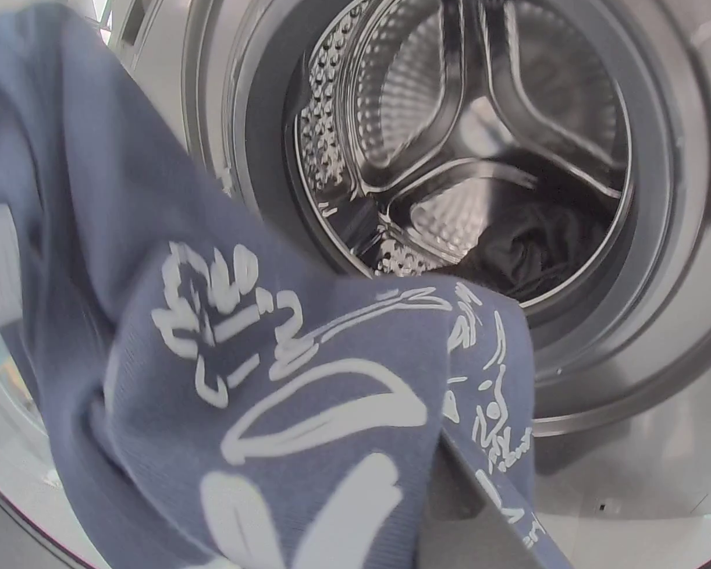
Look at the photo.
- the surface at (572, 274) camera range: 8.7 in
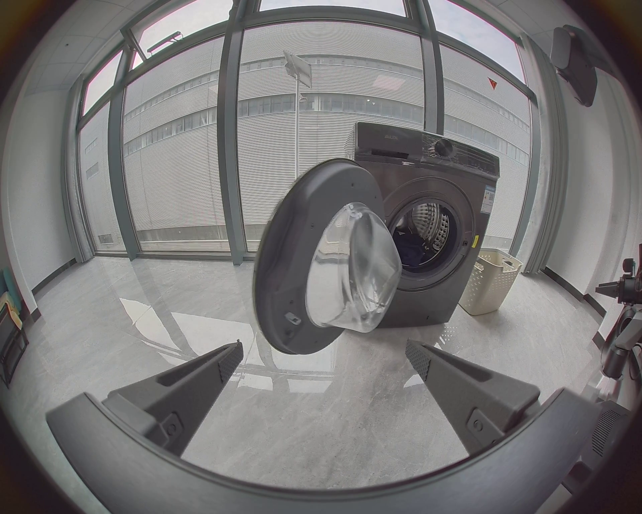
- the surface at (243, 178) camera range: 47.3 in
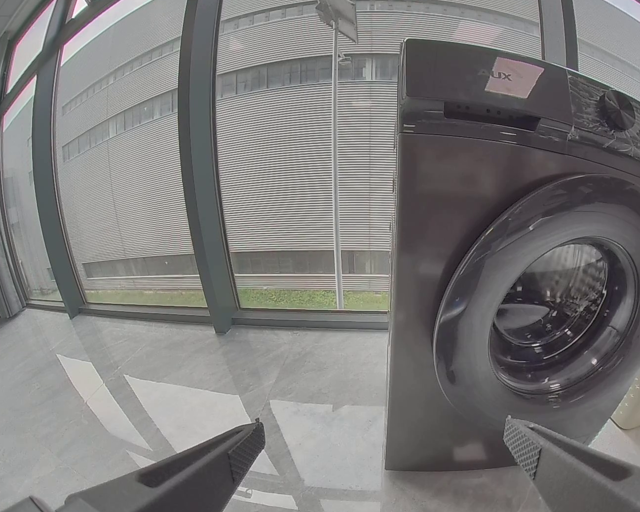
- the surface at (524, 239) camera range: 9.7 in
